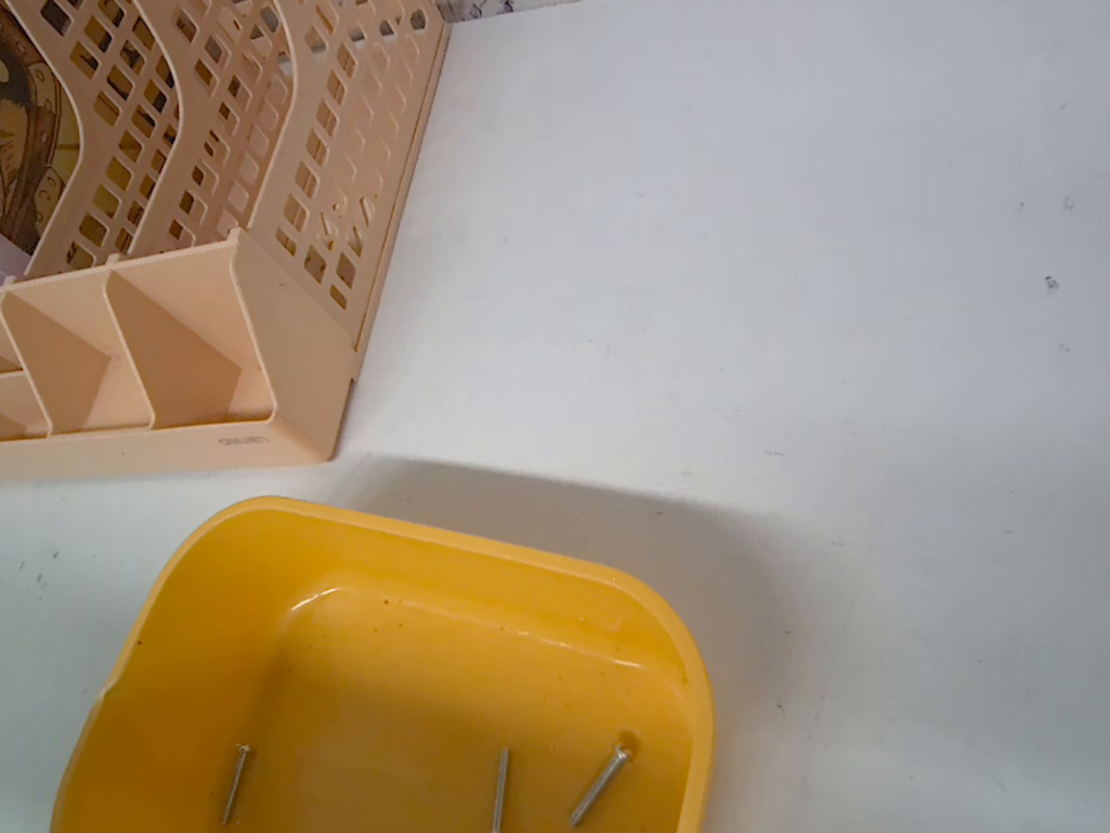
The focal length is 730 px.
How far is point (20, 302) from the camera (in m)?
0.39
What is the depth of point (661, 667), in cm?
28.1
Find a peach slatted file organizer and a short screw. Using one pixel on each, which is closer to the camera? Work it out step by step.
Peach slatted file organizer: pixel (221, 4), depth ≈ 43.1 cm
Short screw: pixel (618, 757), depth ≈ 27.4 cm
Depths: 27.4 < 43.1
Answer: short screw
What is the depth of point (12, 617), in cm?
43.0
